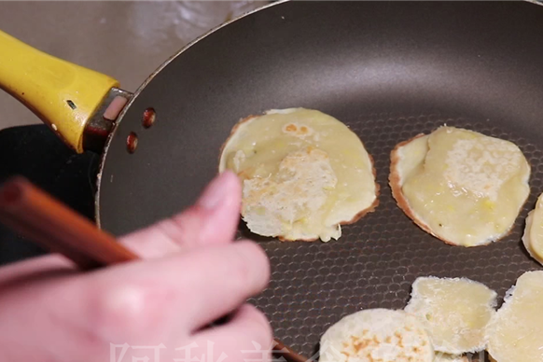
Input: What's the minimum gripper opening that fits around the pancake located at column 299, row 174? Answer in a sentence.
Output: The pancake located at column 299, row 174 measures 8.5cm across.
